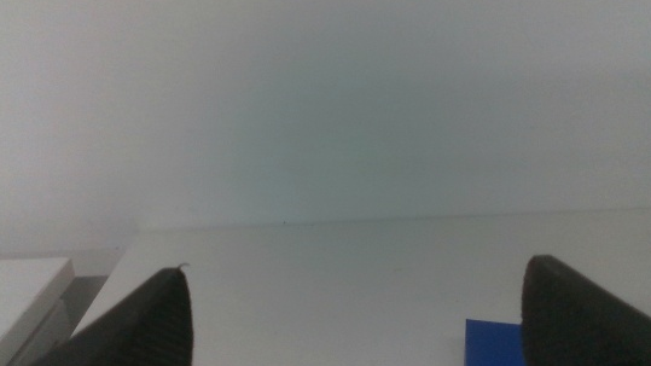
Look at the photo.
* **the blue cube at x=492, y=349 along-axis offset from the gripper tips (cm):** 19
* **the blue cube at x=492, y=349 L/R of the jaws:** right
